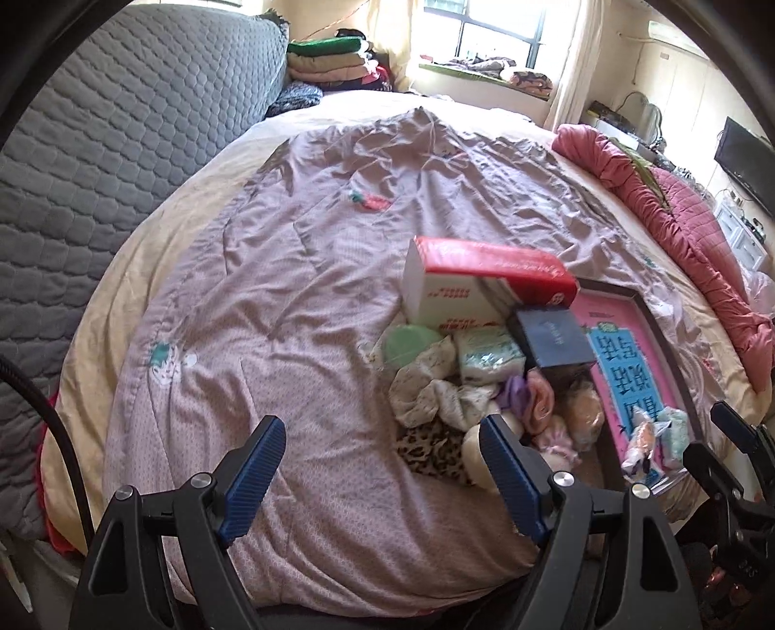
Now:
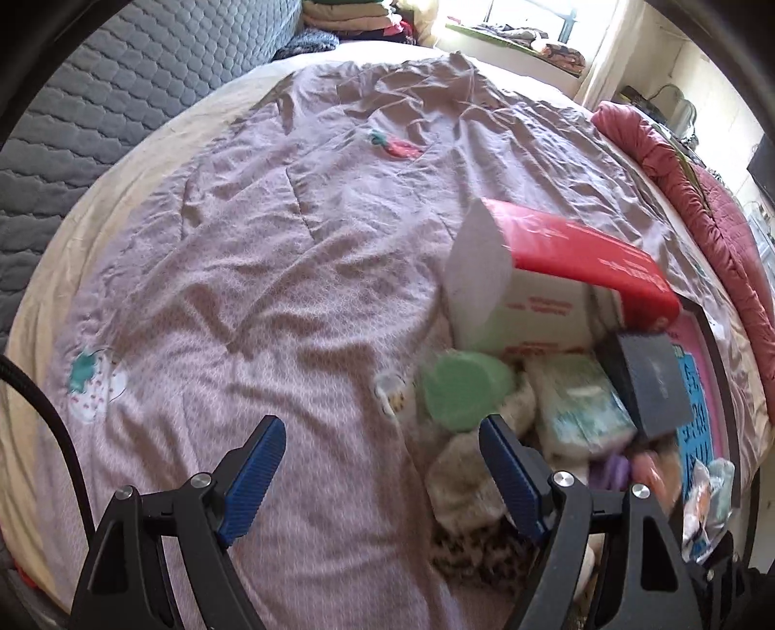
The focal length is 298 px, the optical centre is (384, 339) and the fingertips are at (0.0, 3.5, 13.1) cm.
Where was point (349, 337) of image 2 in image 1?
[342, 325]
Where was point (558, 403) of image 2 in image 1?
[468, 349]
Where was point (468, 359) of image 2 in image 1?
[410, 328]
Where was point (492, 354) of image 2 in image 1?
[428, 327]
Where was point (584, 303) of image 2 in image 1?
[479, 289]
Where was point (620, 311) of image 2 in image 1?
[513, 293]
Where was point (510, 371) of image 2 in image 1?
[438, 335]
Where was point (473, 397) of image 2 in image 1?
[412, 346]
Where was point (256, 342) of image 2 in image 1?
[286, 332]
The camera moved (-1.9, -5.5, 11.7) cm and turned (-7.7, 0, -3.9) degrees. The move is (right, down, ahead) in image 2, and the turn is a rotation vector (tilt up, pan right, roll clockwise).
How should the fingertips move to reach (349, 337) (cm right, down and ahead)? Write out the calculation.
Match in image 1: (342, 325)
Lens distortion: small
Without the rotation = (342, 325) rotated by (7.7, 0, 3.9) degrees = (344, 281)
Shift in y = 281 - 337 = -56 px
Pixels from centre = 281 - 339 = -58 px
Depth = (focal length × move down - pixels from centre × move ahead) / shift = (298 × (-5.5) - (-58) × 11.7) / (-56) = (-1639 - (-678.6)) / (-56) = -960.4 / (-56) = 17.1 cm
Right of the camera = (x - centre x) × depth / focal length = (349 - 384) × 17.1 / 298 = -2.0 cm
Down from the camera = (y - centre y) × depth / focal length = (337 - 339) × 17.1 / 298 = -0.1 cm
Offset = (right, down, depth) - fingertips = (-2.0, -0.1, 17.1) - (0.0, 3.5, 13.1) = (-2.0, -3.6, 4.0) cm
Would closing now pinch that exact spot? no
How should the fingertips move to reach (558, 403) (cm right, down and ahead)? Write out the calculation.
Match in image 1: (468, 349)
Lens distortion: too large to triangulate
Estimated depth ≈ 14.0 cm
Right of the camera ≈ 9.4 cm
Down from the camera ≈ 3.5 cm
Offset = (right, down, depth) - fingertips = (9.4, 3.5, 14.0) - (0.0, 3.5, 13.1) = (9.4, 0.0, 0.9) cm
Would closing now pinch that exact spot? no
